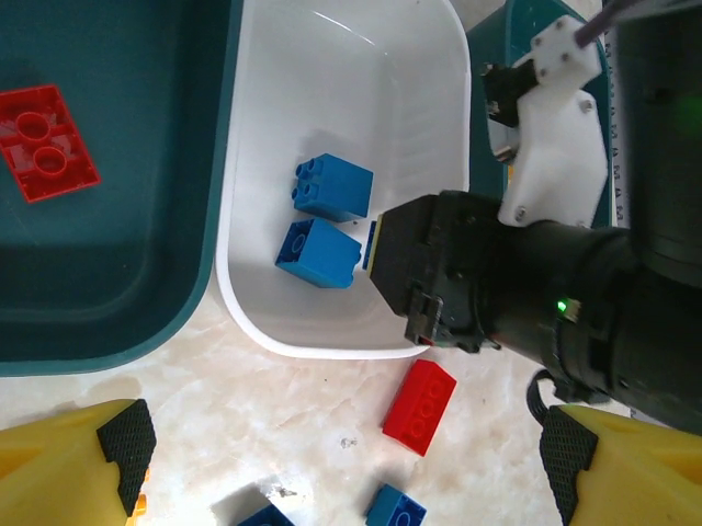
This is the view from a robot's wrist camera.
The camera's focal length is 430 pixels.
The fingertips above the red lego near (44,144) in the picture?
no
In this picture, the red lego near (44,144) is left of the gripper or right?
left
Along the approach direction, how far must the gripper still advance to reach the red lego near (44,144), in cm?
~12.9cm
